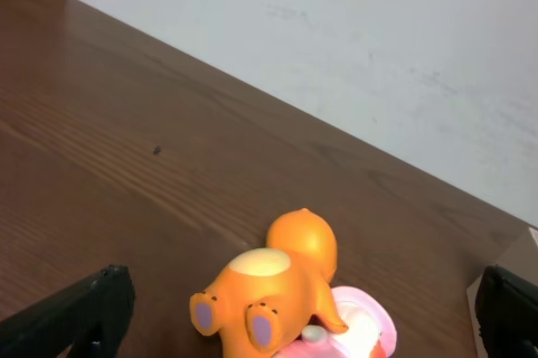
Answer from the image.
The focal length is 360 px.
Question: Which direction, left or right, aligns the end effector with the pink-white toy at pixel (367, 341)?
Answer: Should be right.

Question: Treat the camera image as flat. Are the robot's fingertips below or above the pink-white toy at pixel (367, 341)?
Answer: The robot's fingertips appear above the pink-white toy at pixel (367, 341) in the camera image.

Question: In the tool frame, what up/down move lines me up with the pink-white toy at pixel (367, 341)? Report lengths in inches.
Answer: Move the gripper 5.5 in down.

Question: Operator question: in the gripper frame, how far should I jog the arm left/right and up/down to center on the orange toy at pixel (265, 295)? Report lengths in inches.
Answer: Move the gripper 0.8 in left and 3.7 in down.

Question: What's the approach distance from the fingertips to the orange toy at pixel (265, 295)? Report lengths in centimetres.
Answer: About 8.4 cm.

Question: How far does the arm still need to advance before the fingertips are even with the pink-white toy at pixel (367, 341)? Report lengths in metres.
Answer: Something like 0.089 m.

